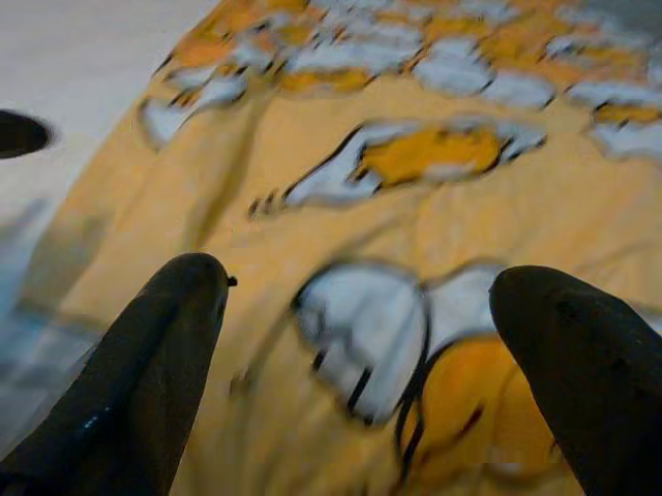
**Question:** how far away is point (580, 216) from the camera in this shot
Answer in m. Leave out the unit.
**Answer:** 0.338

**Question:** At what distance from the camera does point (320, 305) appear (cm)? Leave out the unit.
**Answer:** 28.6

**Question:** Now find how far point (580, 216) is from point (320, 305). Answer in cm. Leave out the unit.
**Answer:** 22.7

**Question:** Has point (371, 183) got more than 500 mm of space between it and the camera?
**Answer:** no

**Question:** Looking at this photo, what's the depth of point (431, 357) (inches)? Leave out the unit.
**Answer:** 10.6

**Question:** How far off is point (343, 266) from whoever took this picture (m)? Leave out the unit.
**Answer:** 0.299

